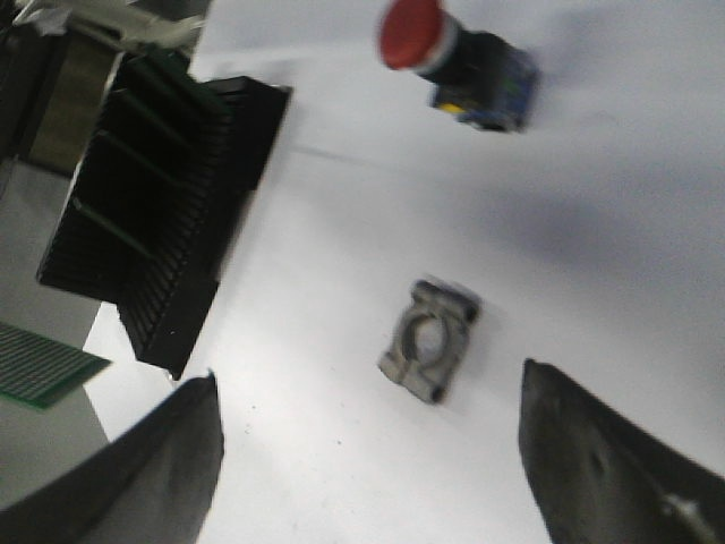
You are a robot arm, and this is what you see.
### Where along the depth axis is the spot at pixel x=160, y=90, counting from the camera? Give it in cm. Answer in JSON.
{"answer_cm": 50.5}

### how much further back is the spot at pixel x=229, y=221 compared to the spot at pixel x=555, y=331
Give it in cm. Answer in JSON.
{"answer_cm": 23.0}

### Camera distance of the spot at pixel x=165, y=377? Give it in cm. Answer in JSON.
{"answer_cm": 49.0}

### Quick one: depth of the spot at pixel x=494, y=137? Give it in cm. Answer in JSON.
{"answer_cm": 28.8}

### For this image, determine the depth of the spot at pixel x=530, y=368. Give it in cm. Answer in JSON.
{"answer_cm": 11.1}

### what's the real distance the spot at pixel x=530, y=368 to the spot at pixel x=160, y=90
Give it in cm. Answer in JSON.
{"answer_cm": 48.1}

